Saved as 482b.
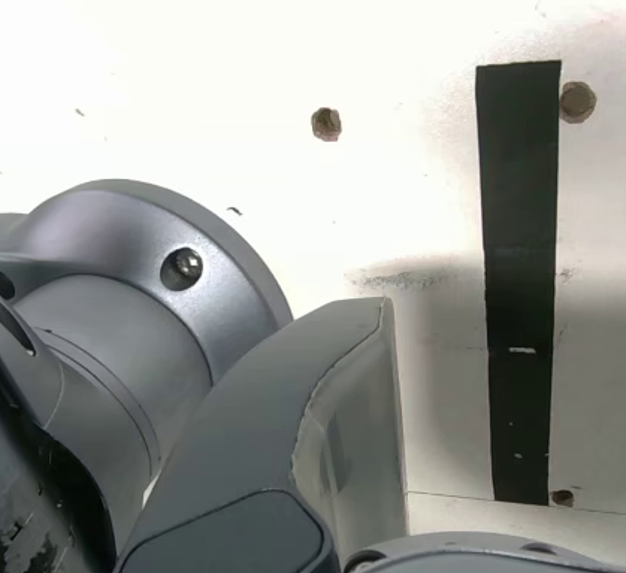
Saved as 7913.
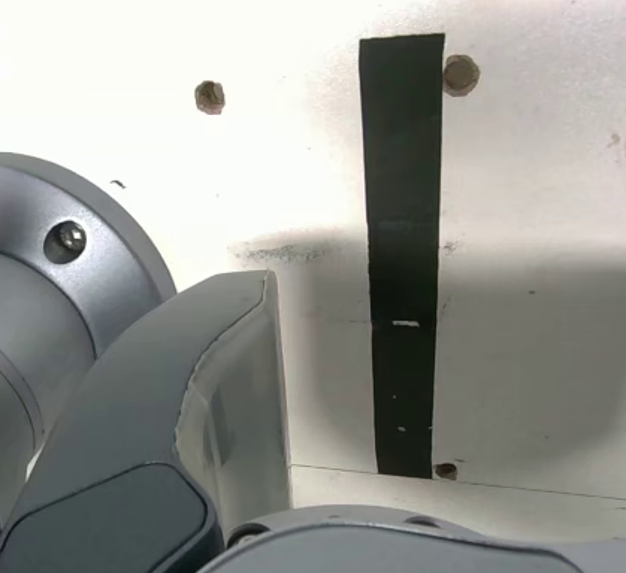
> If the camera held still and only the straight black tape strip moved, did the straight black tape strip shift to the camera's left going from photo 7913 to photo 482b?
No.
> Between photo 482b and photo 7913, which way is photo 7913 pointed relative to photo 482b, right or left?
Right.
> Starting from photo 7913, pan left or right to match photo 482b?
Left.
